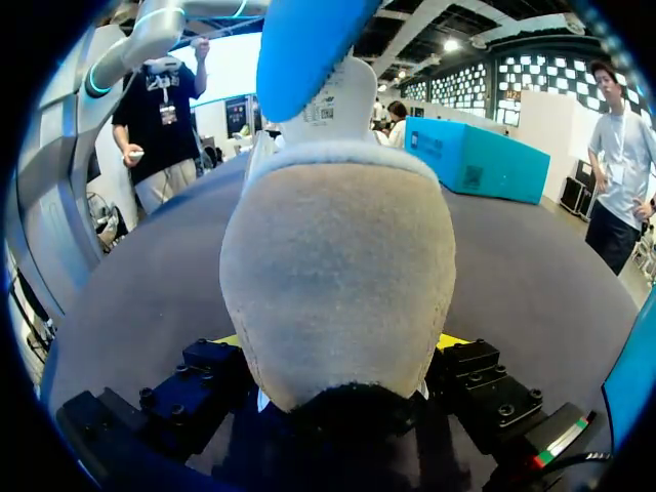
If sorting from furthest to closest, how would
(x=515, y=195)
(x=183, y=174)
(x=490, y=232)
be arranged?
(x=183, y=174), (x=515, y=195), (x=490, y=232)

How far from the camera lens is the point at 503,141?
0.300 meters

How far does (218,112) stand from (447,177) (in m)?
4.858

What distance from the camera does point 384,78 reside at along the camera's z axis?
482.5 centimetres

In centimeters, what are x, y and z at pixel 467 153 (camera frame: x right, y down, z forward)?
(23.5, -18.5, 32.4)

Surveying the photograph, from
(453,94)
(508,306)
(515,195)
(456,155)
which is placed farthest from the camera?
(453,94)

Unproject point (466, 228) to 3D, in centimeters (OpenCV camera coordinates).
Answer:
(17.1, -3.3, 26.1)

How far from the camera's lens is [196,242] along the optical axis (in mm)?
231

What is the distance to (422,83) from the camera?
4764 millimetres

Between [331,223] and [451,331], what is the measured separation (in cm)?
13.8

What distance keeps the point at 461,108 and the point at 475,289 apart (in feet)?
22.075

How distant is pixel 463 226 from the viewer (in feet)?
0.875

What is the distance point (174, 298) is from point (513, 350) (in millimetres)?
292

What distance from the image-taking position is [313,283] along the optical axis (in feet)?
0.156

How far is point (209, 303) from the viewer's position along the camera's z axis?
6.08 inches

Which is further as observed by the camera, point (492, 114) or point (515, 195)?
point (492, 114)

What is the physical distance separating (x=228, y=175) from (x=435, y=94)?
6930 mm

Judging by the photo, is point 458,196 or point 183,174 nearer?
point 458,196

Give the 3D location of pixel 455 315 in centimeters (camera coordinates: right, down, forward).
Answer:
(8.9, 5.0, 14.8)

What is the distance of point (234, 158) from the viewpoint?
72.2 centimetres

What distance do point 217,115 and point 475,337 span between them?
504.4 cm

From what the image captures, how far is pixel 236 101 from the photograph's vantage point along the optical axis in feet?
11.201
